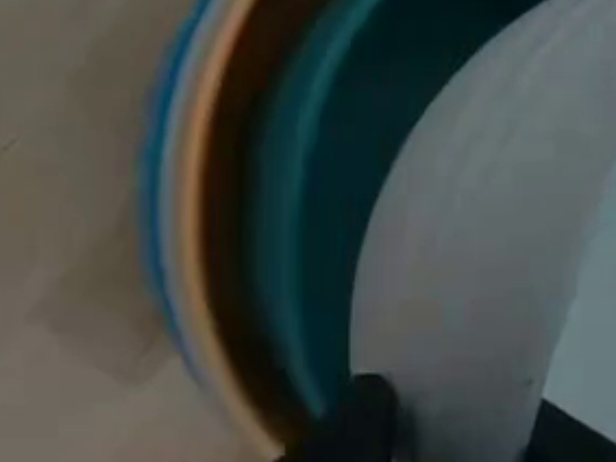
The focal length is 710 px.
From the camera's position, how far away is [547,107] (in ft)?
0.289

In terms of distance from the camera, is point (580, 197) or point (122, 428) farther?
point (122, 428)

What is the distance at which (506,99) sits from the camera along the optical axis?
96 millimetres

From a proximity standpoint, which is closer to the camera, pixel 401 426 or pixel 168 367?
pixel 401 426

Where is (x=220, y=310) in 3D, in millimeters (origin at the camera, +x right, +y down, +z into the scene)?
(-19, 18, 157)

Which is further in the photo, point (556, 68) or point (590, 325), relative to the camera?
point (590, 325)

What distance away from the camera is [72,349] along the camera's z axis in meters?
0.218

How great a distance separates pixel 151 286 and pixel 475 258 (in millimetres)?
155

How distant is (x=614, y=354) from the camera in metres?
0.162

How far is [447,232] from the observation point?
9.5 cm

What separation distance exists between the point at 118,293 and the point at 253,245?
0.264 feet

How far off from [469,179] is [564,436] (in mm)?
36

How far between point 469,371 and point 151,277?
0.518 ft

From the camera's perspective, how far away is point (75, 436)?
0.221m

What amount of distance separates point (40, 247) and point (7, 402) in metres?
0.046

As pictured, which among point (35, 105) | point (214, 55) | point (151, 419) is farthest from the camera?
point (151, 419)

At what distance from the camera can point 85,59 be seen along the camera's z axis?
0.689ft

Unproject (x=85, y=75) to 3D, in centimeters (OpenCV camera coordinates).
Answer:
(-6.2, -4.4, 21.0)

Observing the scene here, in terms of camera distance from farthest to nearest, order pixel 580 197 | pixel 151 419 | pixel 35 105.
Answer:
pixel 151 419, pixel 35 105, pixel 580 197

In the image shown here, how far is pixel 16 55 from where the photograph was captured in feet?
0.661

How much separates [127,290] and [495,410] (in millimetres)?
164

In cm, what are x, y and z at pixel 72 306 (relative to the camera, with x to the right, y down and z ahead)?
(-6.9, 2.3, 21.6)

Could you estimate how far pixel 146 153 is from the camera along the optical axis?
221 millimetres
